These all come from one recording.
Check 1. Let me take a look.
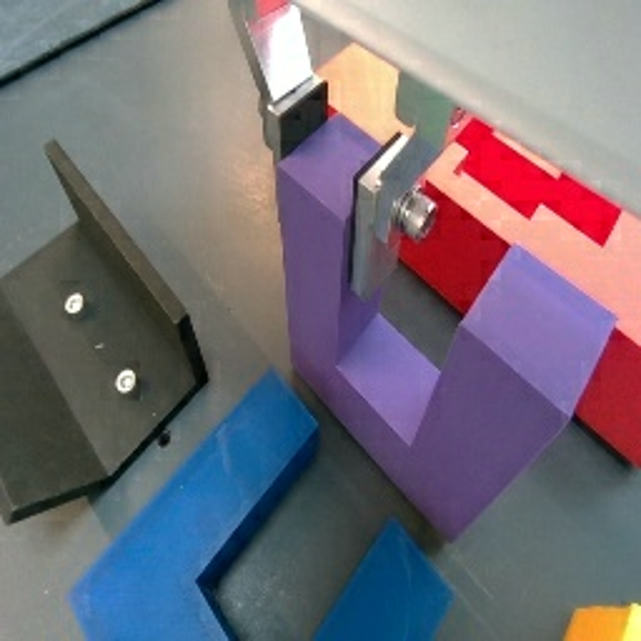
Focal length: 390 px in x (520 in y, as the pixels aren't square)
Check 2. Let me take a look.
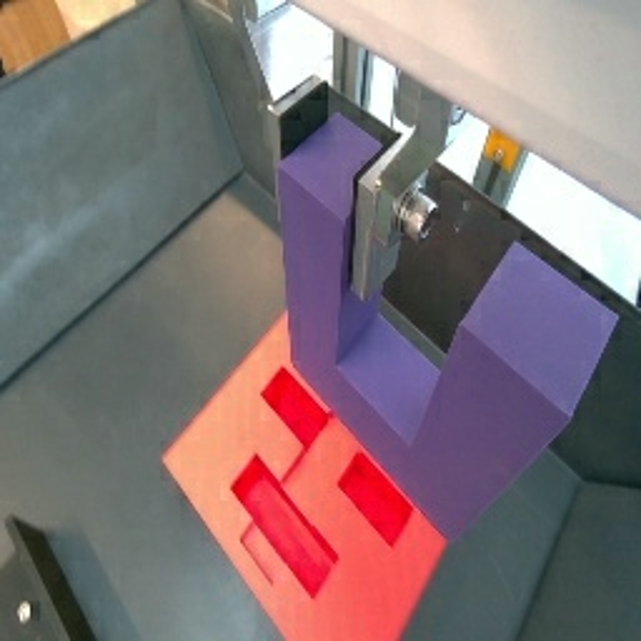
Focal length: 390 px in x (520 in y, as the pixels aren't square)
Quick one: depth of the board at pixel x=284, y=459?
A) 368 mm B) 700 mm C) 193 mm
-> A) 368 mm
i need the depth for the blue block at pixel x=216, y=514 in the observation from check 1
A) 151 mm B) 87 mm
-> A) 151 mm
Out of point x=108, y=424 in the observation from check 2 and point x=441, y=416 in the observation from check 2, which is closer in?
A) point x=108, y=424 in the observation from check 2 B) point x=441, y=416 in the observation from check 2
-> B) point x=441, y=416 in the observation from check 2
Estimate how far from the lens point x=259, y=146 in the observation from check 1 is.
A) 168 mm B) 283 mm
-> B) 283 mm
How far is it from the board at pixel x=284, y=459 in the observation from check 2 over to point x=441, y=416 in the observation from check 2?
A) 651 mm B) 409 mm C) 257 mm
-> C) 257 mm
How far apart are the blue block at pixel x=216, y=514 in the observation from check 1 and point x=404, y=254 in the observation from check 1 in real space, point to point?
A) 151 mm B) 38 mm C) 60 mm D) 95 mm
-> A) 151 mm
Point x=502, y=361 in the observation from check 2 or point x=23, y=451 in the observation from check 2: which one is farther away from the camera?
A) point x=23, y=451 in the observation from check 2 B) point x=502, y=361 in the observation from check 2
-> A) point x=23, y=451 in the observation from check 2
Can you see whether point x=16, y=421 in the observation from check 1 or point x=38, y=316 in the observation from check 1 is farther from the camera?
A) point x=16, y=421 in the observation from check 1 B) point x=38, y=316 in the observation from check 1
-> B) point x=38, y=316 in the observation from check 1
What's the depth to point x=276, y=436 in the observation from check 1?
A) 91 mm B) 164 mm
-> B) 164 mm
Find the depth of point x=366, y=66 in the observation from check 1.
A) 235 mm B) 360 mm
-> A) 235 mm
